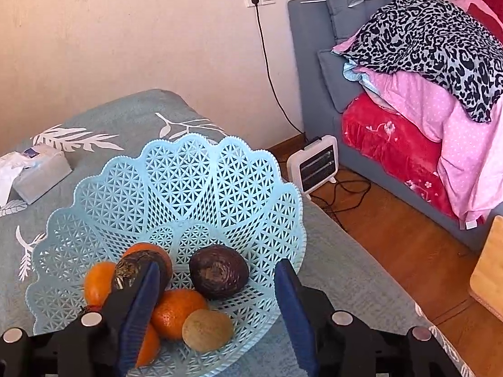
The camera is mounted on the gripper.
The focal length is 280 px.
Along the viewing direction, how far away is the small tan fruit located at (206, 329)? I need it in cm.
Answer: Close to 13.6 cm.
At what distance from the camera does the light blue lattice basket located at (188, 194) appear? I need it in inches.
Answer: Roughly 10.2 in.
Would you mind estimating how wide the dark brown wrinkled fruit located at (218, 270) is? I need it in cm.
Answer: Somewhere near 3.9 cm.
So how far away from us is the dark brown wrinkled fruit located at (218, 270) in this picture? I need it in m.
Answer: The depth is 0.181 m.
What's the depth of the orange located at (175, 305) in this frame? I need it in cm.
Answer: 15.9 cm, roughly.
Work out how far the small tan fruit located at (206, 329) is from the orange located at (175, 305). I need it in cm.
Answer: I get 3.0 cm.
